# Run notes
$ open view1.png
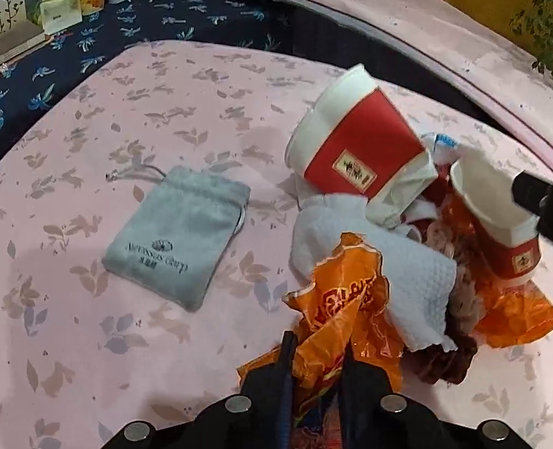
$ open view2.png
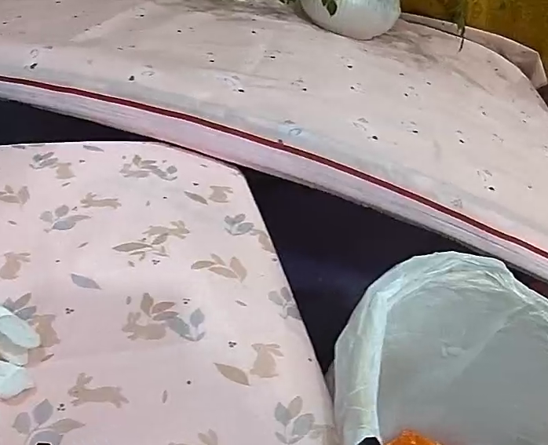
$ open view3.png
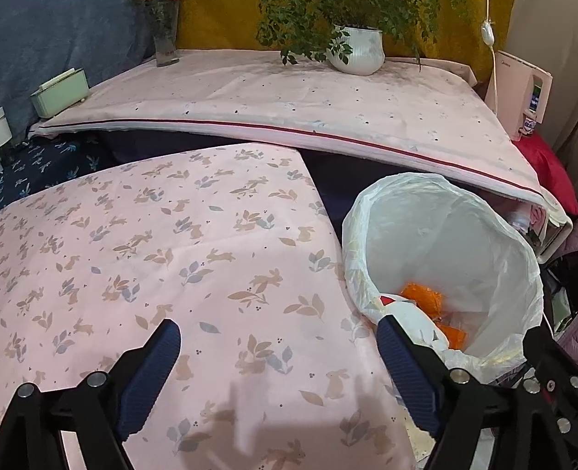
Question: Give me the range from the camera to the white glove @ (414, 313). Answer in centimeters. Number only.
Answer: 34.7

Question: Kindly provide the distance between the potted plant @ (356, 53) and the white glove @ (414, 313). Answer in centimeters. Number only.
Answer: 63.1

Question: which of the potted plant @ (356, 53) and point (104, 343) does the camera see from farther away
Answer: potted plant @ (356, 53)

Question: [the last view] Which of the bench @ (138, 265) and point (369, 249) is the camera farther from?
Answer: point (369, 249)

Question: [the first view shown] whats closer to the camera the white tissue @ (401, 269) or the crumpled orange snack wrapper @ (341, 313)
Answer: crumpled orange snack wrapper

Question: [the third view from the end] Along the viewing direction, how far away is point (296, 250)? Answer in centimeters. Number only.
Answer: 20.5

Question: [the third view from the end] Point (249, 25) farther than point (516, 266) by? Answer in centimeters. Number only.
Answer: 42.4

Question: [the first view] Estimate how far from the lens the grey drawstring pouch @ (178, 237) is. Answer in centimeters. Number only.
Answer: 21.4

